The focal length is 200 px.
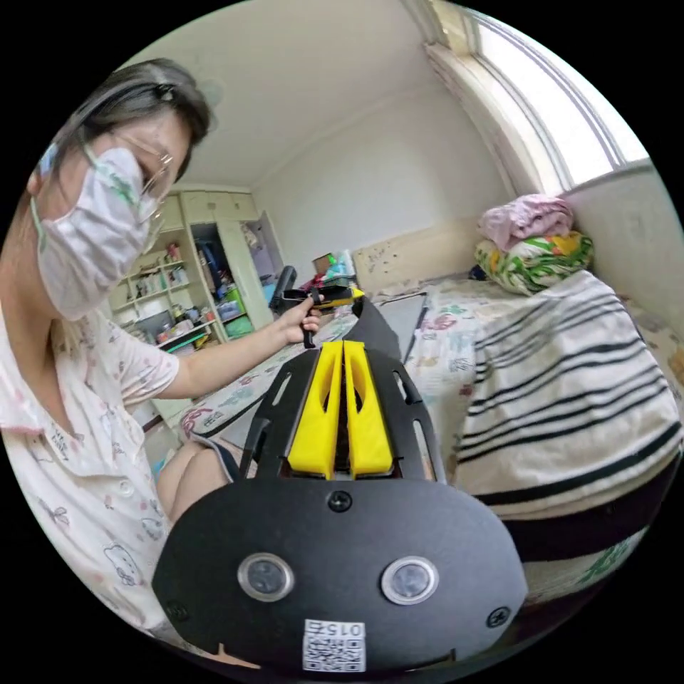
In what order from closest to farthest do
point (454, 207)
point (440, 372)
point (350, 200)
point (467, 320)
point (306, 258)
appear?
point (440, 372), point (467, 320), point (454, 207), point (350, 200), point (306, 258)

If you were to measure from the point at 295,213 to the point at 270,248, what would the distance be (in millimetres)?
1124

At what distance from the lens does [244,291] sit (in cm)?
399.4

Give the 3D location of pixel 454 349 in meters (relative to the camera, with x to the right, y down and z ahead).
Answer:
(0.530, 0.001, 0.856)

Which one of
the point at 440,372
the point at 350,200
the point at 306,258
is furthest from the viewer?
the point at 306,258

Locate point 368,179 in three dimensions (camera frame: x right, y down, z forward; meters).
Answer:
(0.514, -3.182, 2.950)

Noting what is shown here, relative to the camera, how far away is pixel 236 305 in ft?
12.92

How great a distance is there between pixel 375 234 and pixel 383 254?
443mm

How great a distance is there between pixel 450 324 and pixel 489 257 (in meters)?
1.35

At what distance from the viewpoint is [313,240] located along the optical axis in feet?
13.09

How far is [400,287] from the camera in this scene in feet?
10.15

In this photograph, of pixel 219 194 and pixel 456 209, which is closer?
pixel 456 209

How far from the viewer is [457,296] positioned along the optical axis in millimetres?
1810

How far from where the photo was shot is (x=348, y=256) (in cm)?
375.8

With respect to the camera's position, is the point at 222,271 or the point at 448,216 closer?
the point at 448,216

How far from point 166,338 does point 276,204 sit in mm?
3838

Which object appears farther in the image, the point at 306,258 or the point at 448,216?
the point at 306,258

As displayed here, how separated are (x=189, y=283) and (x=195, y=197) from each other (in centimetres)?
192.9

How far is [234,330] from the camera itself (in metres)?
3.91

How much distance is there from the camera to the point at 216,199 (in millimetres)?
3258

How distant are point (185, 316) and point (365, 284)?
3725mm

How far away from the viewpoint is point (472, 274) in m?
2.39

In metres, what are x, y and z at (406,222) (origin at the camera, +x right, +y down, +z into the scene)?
(1.150, -2.230, 3.028)
